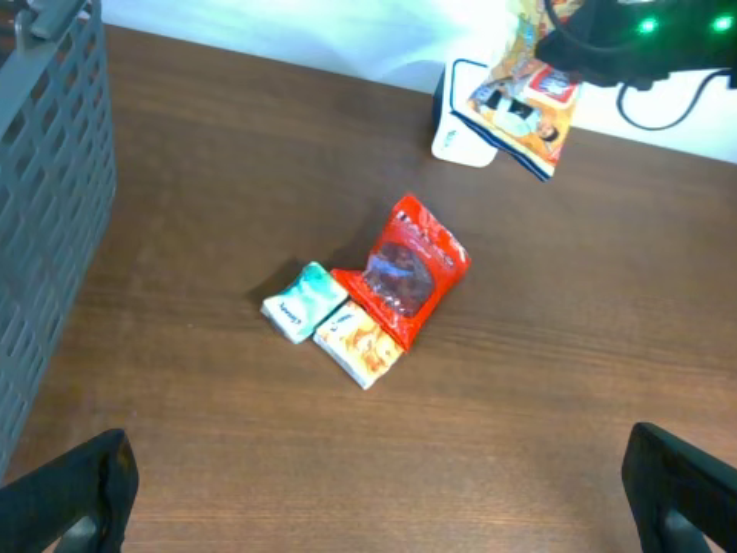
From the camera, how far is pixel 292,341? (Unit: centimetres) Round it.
50

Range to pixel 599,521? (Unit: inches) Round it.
19

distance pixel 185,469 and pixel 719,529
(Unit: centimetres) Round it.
43

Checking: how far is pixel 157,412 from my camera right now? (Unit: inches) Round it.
17

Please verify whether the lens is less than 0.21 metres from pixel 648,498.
Yep.

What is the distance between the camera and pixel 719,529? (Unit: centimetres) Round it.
7

